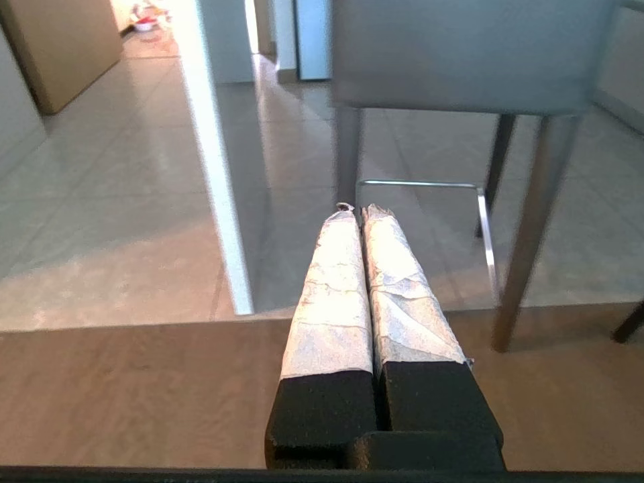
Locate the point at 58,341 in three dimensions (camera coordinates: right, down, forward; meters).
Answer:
(-0.617, 0.233, 1.002)

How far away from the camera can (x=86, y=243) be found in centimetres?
129.6

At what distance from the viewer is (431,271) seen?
1.162m

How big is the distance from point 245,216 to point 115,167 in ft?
3.183

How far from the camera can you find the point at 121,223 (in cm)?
138.1

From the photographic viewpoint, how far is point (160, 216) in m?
1.404

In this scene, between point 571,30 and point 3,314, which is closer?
point 571,30

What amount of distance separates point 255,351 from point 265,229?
459mm

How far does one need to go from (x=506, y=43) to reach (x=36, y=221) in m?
1.437

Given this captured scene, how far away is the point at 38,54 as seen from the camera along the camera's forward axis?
2016 millimetres

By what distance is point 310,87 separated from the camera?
232.4 cm

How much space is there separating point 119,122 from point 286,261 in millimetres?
1335

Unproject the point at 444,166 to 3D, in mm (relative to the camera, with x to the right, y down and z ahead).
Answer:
(460, -283, 1627)

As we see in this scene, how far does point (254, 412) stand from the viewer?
2.790ft

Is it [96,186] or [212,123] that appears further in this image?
[96,186]

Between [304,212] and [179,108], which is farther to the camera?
[179,108]

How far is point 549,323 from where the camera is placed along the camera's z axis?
3.323 ft
